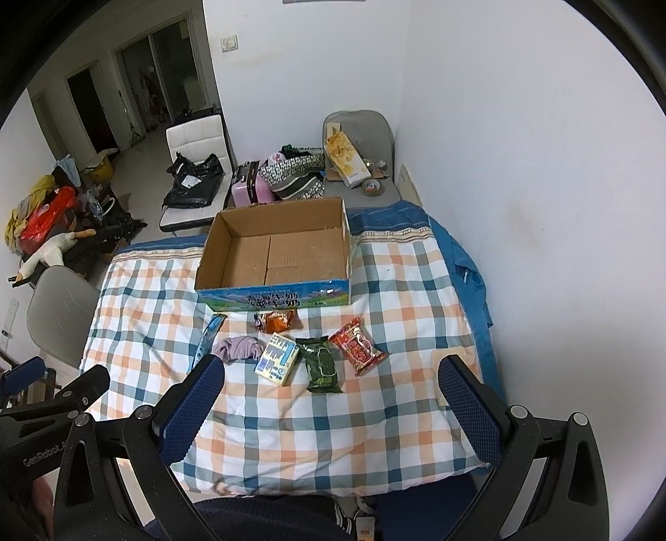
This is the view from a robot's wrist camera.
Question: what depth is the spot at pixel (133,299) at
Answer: Approximately 23.1 in.

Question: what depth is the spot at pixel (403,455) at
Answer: Approximately 16.4 in.

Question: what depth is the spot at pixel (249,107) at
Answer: Approximately 44.4 in.

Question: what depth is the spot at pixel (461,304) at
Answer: Approximately 22.3 in.

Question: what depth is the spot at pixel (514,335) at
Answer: Approximately 18.4 in.

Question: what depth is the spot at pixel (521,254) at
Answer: Approximately 17.4 in.

